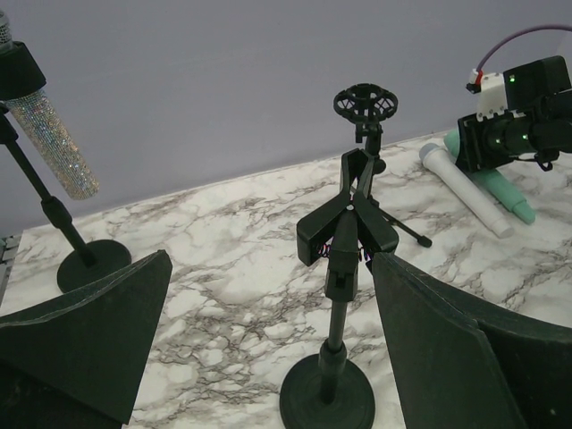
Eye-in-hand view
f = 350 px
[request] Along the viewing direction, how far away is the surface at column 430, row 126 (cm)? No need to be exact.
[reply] Around 79 centimeters
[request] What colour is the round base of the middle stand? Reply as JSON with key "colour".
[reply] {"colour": "black"}
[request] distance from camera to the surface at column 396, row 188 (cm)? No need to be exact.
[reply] Around 67 centimeters
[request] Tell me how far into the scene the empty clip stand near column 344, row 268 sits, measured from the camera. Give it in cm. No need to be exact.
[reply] Around 18 centimeters
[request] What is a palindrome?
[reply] A palindrome is a word or phrase that reads the same forwards and backwards.
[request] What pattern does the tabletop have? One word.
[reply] Marble
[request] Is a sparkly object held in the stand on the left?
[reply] Yes, the stand on the left is holding a sparkly, glittering object.
